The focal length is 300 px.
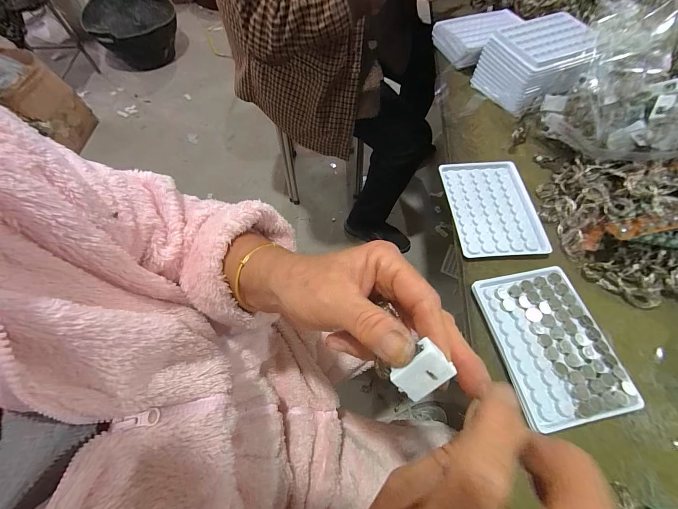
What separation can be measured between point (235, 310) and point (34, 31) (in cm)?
257.4

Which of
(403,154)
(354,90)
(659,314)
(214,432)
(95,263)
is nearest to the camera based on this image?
(95,263)

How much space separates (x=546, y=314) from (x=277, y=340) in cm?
31.9

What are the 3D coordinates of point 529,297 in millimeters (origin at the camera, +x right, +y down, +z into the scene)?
(182, 41, 282)

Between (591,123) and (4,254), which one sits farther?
(591,123)

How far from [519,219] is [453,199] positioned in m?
0.075

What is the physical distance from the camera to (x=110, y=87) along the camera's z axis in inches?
60.70

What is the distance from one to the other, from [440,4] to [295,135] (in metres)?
0.427

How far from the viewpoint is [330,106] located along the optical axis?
0.697 metres

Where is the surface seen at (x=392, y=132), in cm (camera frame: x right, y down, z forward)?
(17.4, -39.9, 96.9)

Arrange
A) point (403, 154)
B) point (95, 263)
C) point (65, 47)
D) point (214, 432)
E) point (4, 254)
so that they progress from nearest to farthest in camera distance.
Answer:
point (4, 254) < point (95, 263) < point (214, 432) < point (403, 154) < point (65, 47)

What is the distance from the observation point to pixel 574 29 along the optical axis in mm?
395

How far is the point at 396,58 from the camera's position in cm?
83.2

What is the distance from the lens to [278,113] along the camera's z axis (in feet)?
2.529

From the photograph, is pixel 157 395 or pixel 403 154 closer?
pixel 157 395

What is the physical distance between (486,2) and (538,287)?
1.832ft

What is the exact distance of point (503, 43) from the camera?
398 millimetres

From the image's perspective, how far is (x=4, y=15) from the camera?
3.623ft

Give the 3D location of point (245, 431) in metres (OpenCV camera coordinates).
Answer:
(-0.095, 0.179, 0.299)

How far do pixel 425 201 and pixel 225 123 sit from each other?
1.043m

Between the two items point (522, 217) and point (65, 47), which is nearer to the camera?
point (522, 217)

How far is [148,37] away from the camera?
154.9cm

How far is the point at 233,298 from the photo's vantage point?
0.267m
